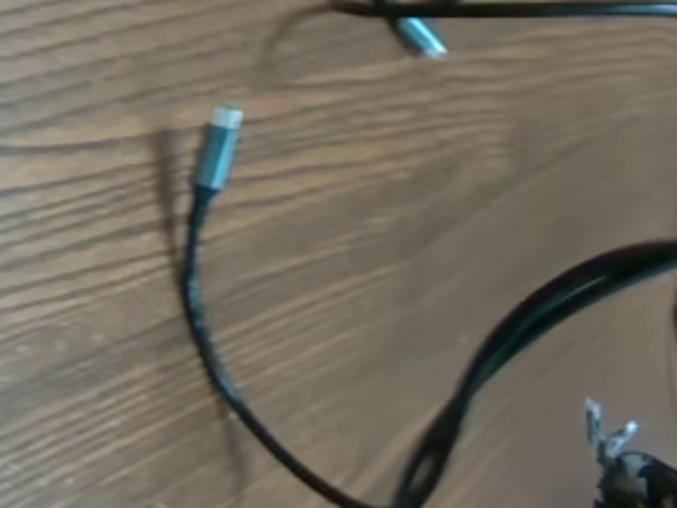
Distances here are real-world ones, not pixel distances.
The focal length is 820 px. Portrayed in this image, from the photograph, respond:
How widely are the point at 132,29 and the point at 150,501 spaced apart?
0.533 feet

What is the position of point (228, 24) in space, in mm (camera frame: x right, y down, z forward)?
(-43, -89, 312)

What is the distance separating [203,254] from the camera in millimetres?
298

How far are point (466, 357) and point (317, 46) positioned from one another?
0.174 meters

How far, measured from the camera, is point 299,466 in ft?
1.079

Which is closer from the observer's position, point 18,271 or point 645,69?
point 18,271

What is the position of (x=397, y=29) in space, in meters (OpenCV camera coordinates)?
(0.027, -0.108, 0.395)

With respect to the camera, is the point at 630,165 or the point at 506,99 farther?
the point at 630,165

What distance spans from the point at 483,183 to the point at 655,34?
0.278 metres

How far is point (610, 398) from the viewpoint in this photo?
550 millimetres

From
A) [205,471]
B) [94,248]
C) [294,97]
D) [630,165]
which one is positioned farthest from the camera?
[630,165]

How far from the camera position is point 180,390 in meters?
0.289

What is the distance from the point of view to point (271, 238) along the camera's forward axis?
1.068 ft

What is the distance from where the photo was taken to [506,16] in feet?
1.525

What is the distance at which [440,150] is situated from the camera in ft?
1.373

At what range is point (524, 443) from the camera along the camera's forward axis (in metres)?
0.467

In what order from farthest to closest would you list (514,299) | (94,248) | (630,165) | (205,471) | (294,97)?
(630,165), (514,299), (294,97), (205,471), (94,248)

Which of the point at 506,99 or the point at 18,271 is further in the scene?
the point at 506,99

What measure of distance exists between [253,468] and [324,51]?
0.572 feet

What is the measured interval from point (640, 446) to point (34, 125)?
0.469 metres

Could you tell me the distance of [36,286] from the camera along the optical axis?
246 millimetres

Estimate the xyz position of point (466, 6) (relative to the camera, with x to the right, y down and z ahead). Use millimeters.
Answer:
(65, -130, 436)

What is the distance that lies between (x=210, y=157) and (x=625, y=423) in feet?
1.234
